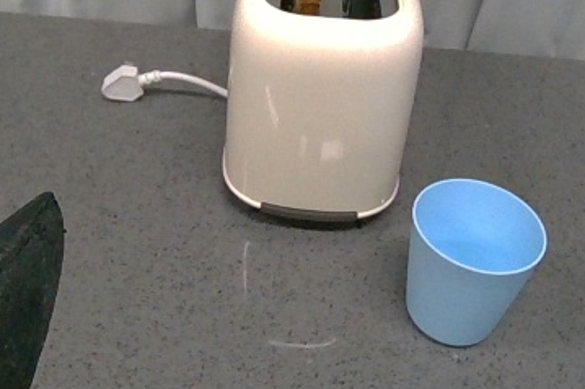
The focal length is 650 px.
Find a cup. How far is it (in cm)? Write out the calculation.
Pixel: (478, 240)
Endpoints: (415, 323), (504, 190)
Span in pixels = √((504 - 415)² + (323 - 190)²) = 160 px
True span ≈ 10.1 cm
Depth = focal length × true span / span in pixels = 650 × 10.1 / 160 = 41.0 cm
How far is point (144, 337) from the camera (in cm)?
40.1
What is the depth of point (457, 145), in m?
0.586
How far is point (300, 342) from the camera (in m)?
0.406
